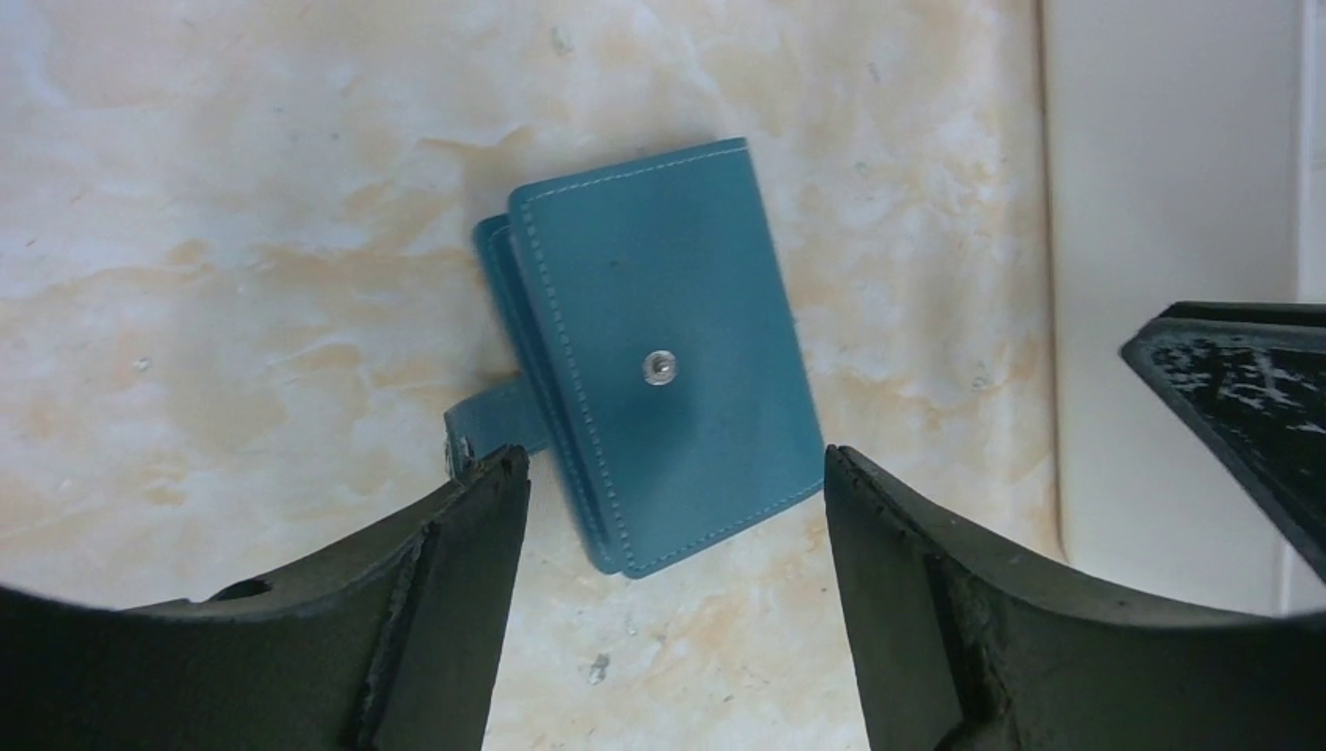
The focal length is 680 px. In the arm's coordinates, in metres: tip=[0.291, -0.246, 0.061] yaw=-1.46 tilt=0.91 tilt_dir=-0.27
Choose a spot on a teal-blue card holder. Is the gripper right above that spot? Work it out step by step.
Teal-blue card holder: at (660, 390)
Where the gripper would land: (627, 445)
Gap right in the image ≈ 0.009 m
Gap up in the image ≈ 0.014 m
Image right, in the arm's axes = (cos(yaw), sin(yaw)) = (cos(-1.46), sin(-1.46)) = (0.111, -0.994)
Image up, in the arm's axes = (-sin(yaw), cos(yaw)) = (0.994, 0.111)
Move = gap right × image right + gap up × image up = 0.009 × (0.111, -0.994) + 0.014 × (0.994, 0.111) = (0.015, -0.007) m
Target = tip + move = (0.291, -0.246) + (0.015, -0.007) = (0.306, -0.253) m
Length of the move = √(0.015² + (-0.007)²) = 0.017 m
Lined up (within 0.02 m)? 0.017 < 0.02, so yes
